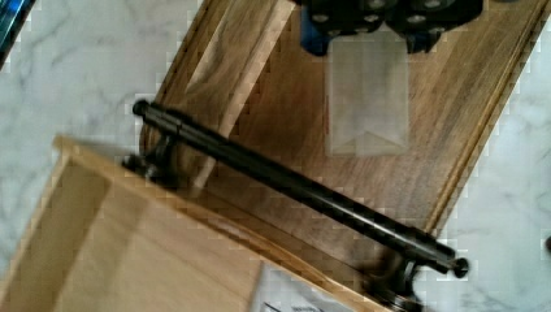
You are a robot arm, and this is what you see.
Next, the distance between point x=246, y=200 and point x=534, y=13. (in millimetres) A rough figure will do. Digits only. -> 331
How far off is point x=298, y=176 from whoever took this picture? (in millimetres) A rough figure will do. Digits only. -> 332
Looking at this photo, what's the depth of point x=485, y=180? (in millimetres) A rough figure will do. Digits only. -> 390
